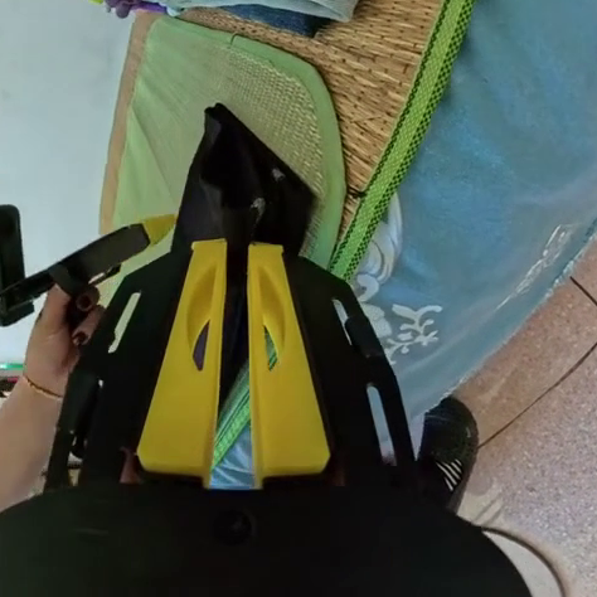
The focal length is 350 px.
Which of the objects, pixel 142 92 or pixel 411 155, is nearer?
pixel 411 155

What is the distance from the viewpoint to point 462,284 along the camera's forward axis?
10.42 inches

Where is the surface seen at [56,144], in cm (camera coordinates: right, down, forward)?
(-86.3, -54.9, 99.8)

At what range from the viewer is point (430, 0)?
156 millimetres

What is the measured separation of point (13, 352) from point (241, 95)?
6.814ft

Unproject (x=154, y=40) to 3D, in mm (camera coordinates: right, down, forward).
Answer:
(-322, -608, 650)

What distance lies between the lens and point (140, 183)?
74.3 cm

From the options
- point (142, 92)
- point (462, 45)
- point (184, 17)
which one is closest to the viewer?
point (462, 45)

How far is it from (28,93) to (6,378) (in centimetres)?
165.9

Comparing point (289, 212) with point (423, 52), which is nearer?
point (423, 52)

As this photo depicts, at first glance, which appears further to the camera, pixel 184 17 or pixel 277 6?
pixel 184 17

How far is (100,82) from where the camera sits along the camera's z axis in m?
0.925

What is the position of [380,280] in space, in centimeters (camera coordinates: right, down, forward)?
(6.0, -1.2, 25.7)

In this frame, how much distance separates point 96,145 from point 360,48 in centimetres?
125.4

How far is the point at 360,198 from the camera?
0.230 meters

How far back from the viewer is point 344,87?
22.9 centimetres

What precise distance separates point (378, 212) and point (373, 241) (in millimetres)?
21

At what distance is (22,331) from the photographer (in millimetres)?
1526

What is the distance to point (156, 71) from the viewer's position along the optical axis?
641mm

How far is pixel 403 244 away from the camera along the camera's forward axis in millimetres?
238

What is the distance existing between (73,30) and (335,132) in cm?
110.5

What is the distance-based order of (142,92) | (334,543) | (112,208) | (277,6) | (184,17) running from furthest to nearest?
(112,208) → (142,92) → (184,17) → (277,6) → (334,543)

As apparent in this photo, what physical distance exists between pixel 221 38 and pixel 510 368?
940 mm
